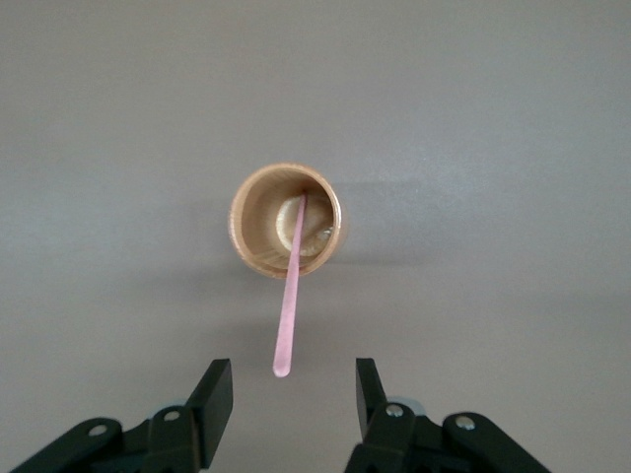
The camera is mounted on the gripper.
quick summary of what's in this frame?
A tan cup with a pink stick-like utensil leaning in it sits on a plain grey surface, with two black gripper fingers at the bottom edge.
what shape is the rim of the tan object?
The rim is circular.
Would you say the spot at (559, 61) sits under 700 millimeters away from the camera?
Yep
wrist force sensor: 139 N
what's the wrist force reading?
It reads 139 N.
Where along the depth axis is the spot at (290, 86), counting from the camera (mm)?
392 millimeters
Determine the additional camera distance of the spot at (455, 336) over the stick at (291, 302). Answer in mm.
137 millimeters
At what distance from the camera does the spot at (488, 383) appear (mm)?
379 millimeters
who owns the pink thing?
Can't tell who owns it from a photo.
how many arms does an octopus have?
An octopus has eight arms.
